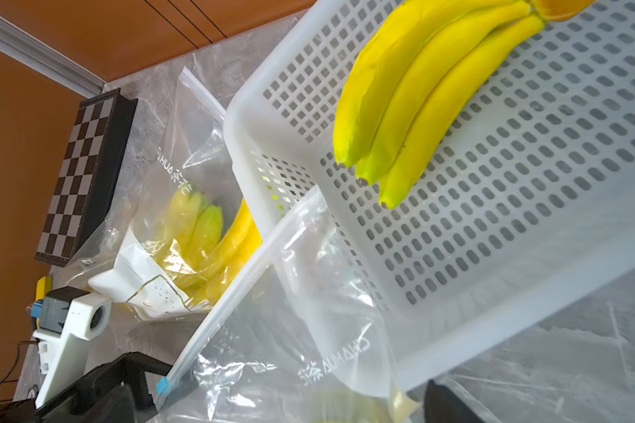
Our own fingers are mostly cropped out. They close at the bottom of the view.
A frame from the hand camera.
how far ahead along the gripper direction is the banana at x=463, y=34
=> Around 0.219 m
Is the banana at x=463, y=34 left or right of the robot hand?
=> Right
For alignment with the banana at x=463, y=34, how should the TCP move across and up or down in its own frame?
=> 0.135 m to the right, 0.090 m up
